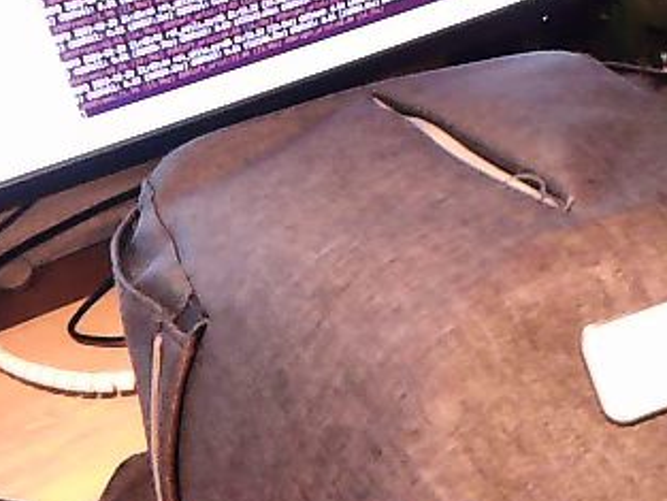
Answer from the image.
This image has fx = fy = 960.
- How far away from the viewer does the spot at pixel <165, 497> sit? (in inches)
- 15.7 inches
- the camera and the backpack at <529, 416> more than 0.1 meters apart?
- Yes
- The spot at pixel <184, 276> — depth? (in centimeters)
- 40.0 centimeters
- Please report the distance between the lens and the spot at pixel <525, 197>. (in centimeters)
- 32.6 centimeters
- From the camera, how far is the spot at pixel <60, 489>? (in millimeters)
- 522 millimeters
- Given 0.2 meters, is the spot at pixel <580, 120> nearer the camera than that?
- No
